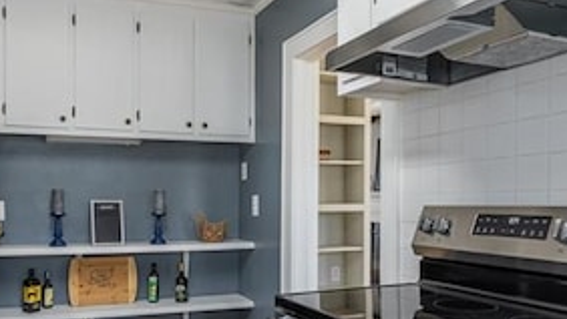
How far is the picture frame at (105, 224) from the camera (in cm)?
353.3
